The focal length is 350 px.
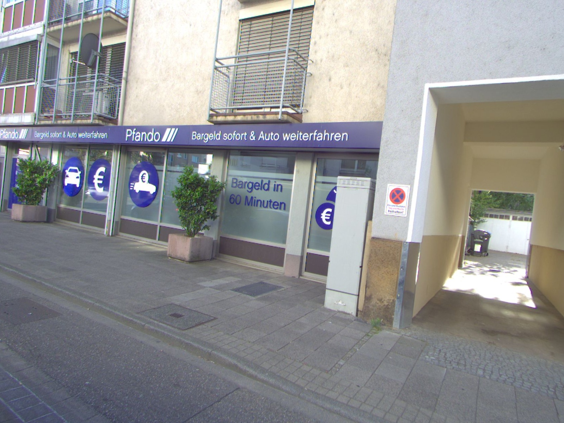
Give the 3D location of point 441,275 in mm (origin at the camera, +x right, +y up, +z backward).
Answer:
(3620, -1381, -7607)

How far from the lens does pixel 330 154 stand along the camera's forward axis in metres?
6.67

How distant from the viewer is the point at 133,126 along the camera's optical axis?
29.7 ft

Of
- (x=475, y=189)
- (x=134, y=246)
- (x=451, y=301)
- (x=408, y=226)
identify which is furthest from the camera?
(x=475, y=189)

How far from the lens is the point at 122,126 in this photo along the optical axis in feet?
30.3

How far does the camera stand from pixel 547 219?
9.16 meters

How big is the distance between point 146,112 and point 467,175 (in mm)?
10048

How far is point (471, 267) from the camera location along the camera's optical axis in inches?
557

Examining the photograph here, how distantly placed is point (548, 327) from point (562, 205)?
3368 millimetres

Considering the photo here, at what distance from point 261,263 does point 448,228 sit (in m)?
4.37

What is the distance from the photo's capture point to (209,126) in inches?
301

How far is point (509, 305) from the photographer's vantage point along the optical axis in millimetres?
6670

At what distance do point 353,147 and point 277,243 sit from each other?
2507mm

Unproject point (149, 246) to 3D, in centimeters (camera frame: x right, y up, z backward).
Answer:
(-330, -86, -892)

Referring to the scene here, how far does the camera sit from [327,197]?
665cm

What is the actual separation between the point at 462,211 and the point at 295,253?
22.7 ft

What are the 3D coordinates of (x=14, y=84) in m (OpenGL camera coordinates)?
(-8.73, 4.00, -12.15)

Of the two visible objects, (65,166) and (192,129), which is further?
(65,166)

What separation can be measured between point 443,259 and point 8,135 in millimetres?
14102

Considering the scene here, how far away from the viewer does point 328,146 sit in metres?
6.13

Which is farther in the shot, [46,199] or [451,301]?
[46,199]

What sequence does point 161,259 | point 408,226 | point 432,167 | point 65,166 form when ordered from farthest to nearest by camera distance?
point 65,166 → point 161,259 → point 432,167 → point 408,226

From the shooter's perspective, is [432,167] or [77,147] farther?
[77,147]
